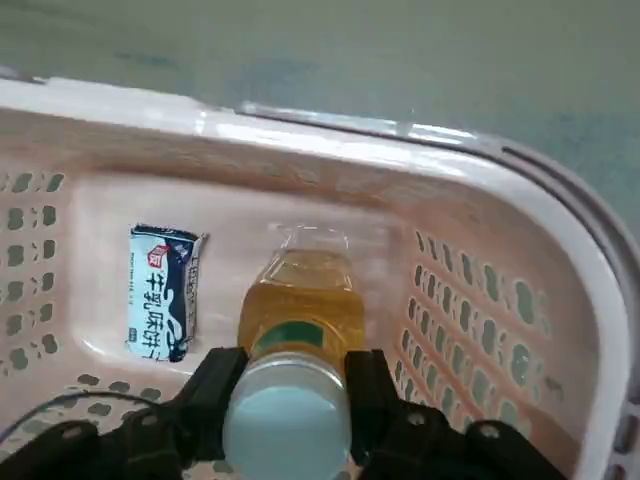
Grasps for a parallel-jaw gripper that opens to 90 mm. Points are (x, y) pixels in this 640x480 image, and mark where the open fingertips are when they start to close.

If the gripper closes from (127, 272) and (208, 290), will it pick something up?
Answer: Yes

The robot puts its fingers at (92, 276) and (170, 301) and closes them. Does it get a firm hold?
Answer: No

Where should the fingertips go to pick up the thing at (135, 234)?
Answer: [[123, 285], [210, 297]]

